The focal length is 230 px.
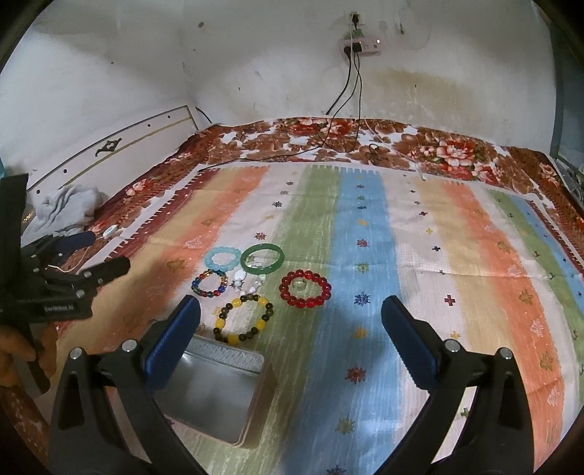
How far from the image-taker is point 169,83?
2.977 ft

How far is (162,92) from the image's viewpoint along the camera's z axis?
34.71 inches

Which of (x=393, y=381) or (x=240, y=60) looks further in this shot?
(x=240, y=60)

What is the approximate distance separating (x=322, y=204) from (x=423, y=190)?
29.5 cm

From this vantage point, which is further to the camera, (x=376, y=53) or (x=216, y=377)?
(x=376, y=53)

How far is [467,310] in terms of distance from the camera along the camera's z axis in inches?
9.61

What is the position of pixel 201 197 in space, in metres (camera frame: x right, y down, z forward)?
(-0.252, -0.108, 0.582)

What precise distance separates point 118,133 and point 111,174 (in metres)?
0.204

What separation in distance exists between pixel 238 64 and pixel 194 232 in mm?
999

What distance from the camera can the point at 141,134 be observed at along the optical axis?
0.813 m

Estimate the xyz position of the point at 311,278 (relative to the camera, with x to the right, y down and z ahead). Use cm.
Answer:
(2.9, 6.2, 33.3)

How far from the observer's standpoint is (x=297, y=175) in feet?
2.081

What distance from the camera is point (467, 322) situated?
230 millimetres

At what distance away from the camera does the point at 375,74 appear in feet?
2.497

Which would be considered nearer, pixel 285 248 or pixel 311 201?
pixel 285 248

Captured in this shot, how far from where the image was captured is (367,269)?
33.6cm

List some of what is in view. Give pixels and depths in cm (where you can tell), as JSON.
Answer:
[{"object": "floral bedspread", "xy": [329, 139], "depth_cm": 84.9}, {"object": "open silver tin", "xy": [215, 391], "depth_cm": 20.0}, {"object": "green bangle", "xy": [263, 259]}, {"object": "pale blue bead bracelet", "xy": [223, 258]}, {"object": "red bead bracelet", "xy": [305, 289]}, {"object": "striped blanket", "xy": [456, 256], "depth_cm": 33.0}]

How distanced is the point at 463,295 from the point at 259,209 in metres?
0.442
